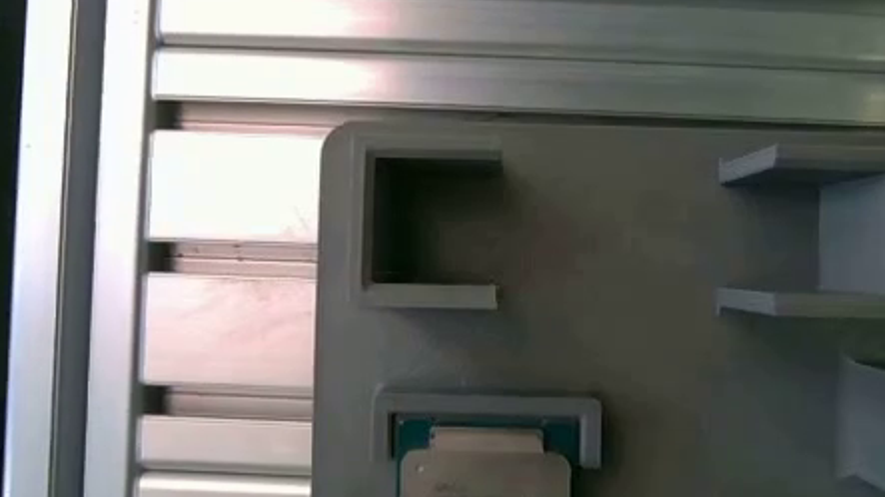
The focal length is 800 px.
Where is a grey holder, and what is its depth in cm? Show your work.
Location: (864, 190)
Edge pixels: (818, 317), (820, 147)
Size in pixels = √((820 − 818)² + (317 − 147)²) = 170 px
Real size ≈ 3.8 cm
Depth = focal length × real size ÷ size in pixels = 800 × 3.8 ÷ 170 = 17.9 cm
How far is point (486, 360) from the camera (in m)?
0.213
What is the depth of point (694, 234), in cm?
21.4
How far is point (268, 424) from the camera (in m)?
0.220
